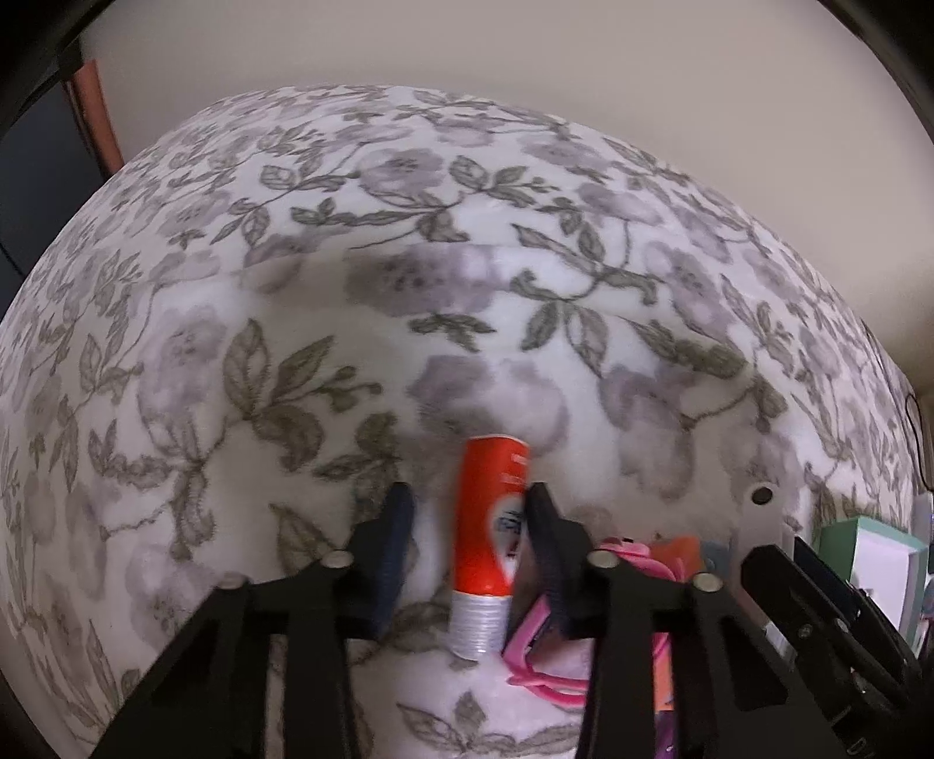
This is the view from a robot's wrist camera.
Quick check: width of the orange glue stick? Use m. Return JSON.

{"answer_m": 0.020}

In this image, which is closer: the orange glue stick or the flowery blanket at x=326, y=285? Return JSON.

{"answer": "orange glue stick"}

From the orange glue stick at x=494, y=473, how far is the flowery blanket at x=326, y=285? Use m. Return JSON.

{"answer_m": 0.116}

